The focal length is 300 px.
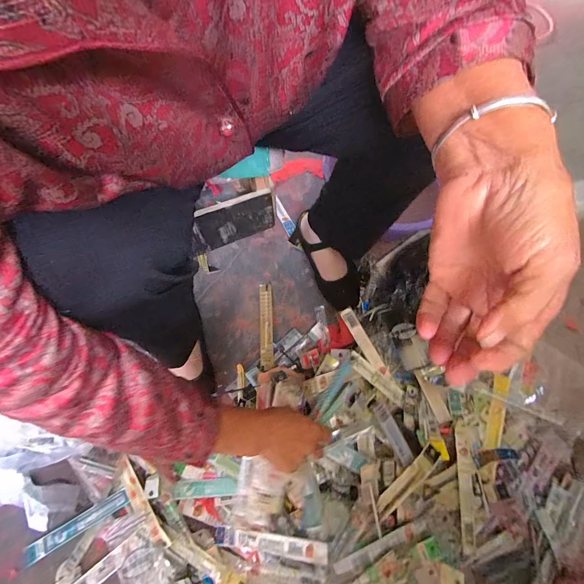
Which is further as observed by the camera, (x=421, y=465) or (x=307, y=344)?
(x=307, y=344)

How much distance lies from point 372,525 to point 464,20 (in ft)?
1.814

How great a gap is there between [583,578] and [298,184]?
2.760ft

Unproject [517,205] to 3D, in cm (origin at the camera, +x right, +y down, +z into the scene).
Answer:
(11.0, -4.2, 14.5)

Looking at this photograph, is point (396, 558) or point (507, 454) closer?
point (396, 558)

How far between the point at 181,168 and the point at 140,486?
1.717ft

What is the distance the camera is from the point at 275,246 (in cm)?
67.1

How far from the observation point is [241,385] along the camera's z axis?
55.4 centimetres

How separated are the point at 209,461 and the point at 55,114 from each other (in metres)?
0.520

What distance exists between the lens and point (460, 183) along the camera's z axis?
6.52 inches

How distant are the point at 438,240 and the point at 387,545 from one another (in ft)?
1.495

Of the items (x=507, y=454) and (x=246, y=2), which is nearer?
(x=246, y=2)

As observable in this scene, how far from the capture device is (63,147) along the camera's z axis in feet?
0.480

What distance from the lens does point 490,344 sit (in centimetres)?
16.2

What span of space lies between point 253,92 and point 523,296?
208 mm

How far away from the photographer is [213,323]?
0.614m

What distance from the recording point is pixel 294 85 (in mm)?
219

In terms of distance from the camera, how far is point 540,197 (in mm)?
139

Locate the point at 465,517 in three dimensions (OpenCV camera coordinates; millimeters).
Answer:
(262, 340, 450)

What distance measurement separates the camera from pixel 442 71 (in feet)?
0.608

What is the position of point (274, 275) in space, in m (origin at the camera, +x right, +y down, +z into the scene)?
(-0.038, -0.037, 0.647)

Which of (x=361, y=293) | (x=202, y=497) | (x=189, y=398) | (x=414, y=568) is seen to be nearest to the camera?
(x=189, y=398)

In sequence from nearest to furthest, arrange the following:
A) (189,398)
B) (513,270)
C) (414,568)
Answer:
(513,270)
(189,398)
(414,568)
